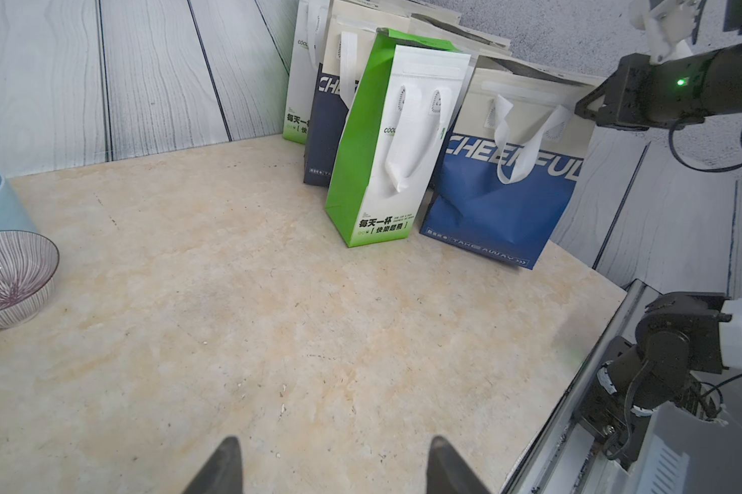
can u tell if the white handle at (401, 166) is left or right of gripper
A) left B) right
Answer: B) right
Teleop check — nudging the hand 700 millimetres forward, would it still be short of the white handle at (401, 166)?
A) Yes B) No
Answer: B) No
